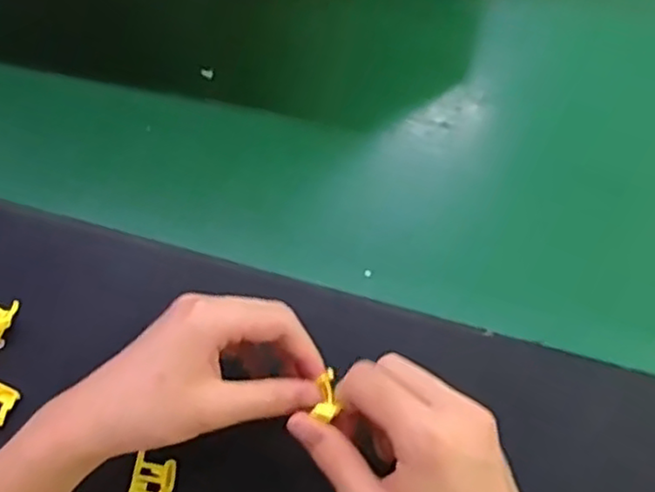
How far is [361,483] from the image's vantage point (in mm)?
356

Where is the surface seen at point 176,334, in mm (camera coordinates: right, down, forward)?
(-80, 47, 357)

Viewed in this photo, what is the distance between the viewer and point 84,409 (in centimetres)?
34.6

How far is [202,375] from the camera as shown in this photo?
35.9 centimetres

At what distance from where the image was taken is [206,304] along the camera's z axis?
36.1cm

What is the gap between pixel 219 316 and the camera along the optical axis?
361 mm

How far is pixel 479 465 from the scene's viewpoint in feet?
1.141

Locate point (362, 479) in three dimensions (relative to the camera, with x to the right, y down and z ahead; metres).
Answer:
(0.017, 0.119, 0.357)

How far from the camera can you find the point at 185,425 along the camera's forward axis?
356mm

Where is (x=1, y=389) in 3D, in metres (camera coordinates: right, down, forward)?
(-0.210, 0.092, 0.415)

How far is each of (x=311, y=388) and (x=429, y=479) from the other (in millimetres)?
74

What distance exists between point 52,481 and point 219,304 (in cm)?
12.8

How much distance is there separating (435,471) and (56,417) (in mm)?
195

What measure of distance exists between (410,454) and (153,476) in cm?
16.0

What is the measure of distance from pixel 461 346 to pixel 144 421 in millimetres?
223

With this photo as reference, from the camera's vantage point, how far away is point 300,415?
367 millimetres

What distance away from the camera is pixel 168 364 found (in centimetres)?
35.3

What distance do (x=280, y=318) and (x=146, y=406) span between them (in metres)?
0.084
